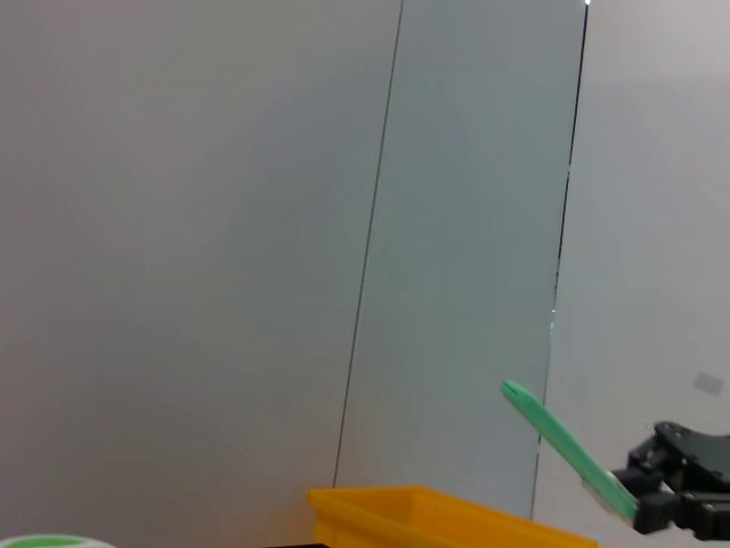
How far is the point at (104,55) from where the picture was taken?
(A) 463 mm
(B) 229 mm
A
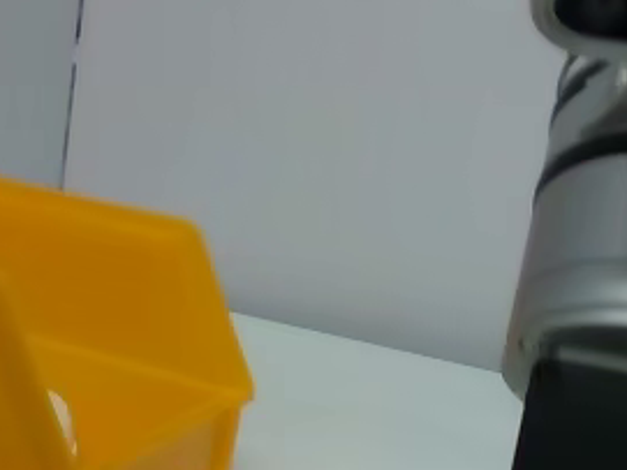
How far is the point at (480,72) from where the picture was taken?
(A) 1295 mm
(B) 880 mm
B
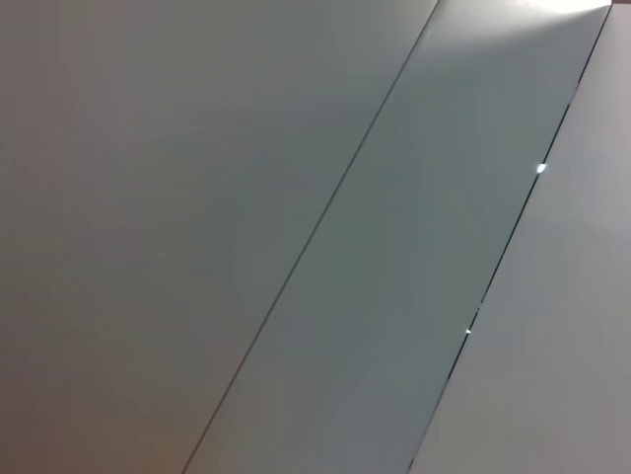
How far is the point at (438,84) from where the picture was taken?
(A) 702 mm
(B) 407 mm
A
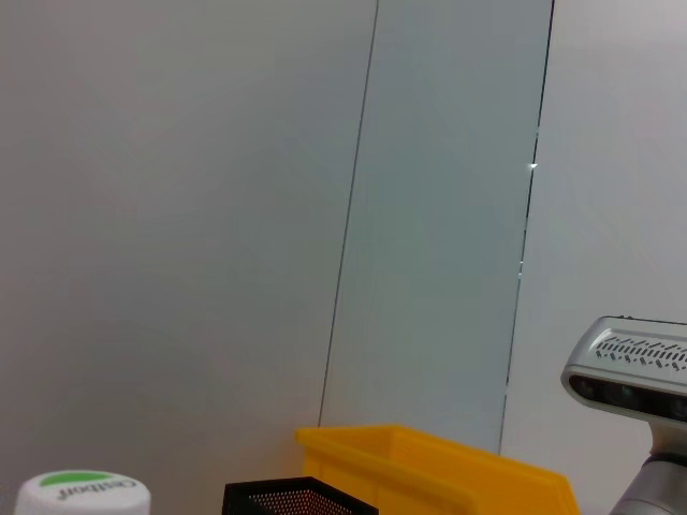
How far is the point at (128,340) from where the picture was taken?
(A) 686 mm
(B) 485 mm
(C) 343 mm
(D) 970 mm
B
